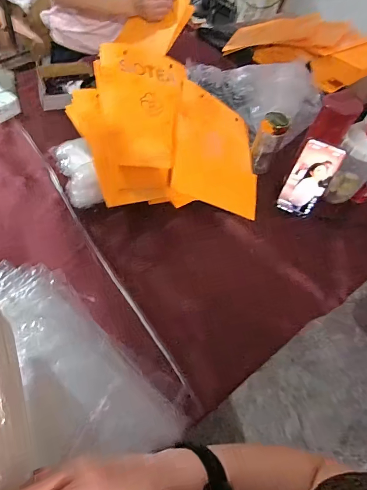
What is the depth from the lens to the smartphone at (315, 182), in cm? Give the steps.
Edges: (328, 144), (291, 213)
Physical size parallel to the image plane ≈ 15.7 cm
Size in the image = sqrt((328 - 291)^2 + (213 - 144)^2) = 78 px
Focal length ≈ 330 px
Distance = focal length * physical size / size in the image = 330 * 15.7 / 78 = 66.4 cm
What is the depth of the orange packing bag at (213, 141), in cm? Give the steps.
Edges: (190, 80), (179, 207)
Physical size parallel to the image plane ≈ 27.1 cm
Size in the image = sqrt((190 - 179)^2 + (207 - 80)^2) = 127 px
Distance = focal length * physical size / size in the image = 330 * 27.1 / 127 = 70.4 cm
